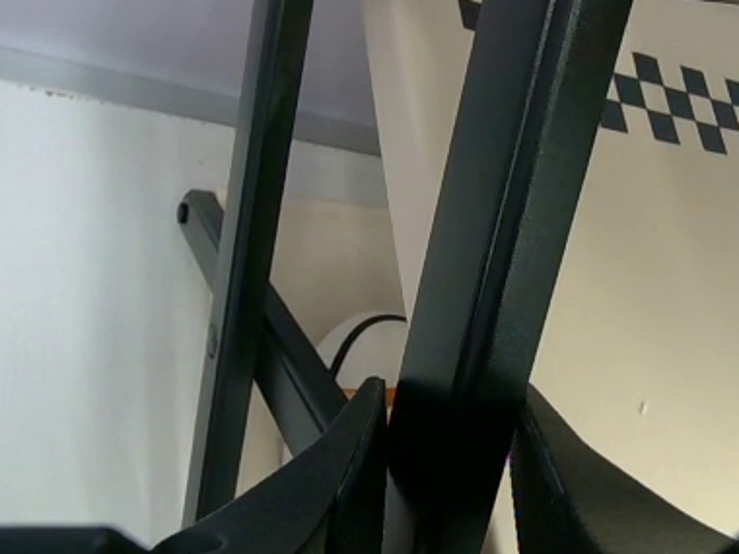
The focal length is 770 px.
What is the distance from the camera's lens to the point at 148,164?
0.43m

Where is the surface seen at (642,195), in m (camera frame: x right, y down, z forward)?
(0.086, -0.026, 0.233)

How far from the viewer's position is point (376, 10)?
0.726 ft

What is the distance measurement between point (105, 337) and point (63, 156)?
100mm

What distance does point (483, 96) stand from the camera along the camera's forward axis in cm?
12.2

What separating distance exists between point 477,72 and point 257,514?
0.251 ft

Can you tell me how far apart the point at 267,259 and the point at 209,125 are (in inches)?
8.91

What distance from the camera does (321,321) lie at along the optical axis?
1.346ft

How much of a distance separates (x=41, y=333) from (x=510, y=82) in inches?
12.29

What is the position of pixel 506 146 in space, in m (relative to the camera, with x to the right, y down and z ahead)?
(0.021, -0.020, 0.115)

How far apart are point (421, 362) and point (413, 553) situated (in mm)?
34

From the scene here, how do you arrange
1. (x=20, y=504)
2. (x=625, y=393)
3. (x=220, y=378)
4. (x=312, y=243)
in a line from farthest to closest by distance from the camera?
1. (x=312, y=243)
2. (x=20, y=504)
3. (x=220, y=378)
4. (x=625, y=393)

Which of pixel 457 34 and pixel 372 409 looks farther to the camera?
pixel 457 34

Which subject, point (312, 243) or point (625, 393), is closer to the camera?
point (625, 393)

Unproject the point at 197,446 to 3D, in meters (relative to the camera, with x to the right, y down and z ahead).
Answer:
(-0.063, 0.063, 0.290)

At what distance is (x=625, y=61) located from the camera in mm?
259

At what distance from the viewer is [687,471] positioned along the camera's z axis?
0.621ft

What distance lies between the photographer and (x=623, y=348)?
19.9 centimetres

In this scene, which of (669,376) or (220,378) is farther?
(220,378)

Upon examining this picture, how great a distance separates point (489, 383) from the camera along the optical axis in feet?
0.40

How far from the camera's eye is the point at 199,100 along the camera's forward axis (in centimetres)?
45.5

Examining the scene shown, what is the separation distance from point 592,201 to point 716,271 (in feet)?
0.16

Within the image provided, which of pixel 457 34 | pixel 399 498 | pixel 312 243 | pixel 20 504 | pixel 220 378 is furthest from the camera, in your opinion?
pixel 312 243
